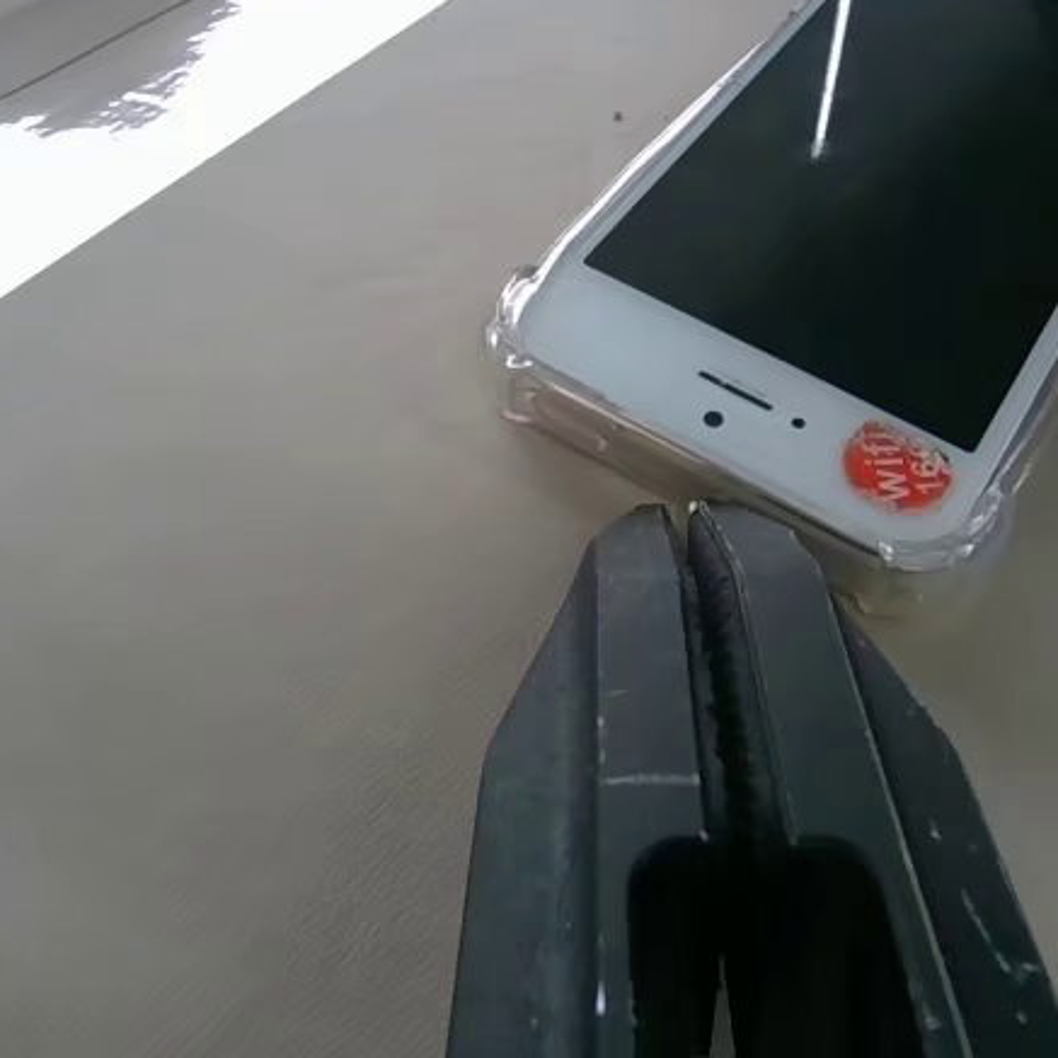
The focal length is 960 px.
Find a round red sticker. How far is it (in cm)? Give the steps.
Location: (894, 466)
Endpoints: (844, 446), (944, 496)
Size in pixels = sqrt((944 - 844)^2 + (496 - 446)^2) = 112 px
True size: about 1.2 cm
Depth = focal length * true size / size in pixels = 960 * 1.2 / 112 = 10.3 cm
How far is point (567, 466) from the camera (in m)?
0.12
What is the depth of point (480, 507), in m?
0.11
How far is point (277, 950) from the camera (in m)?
0.08
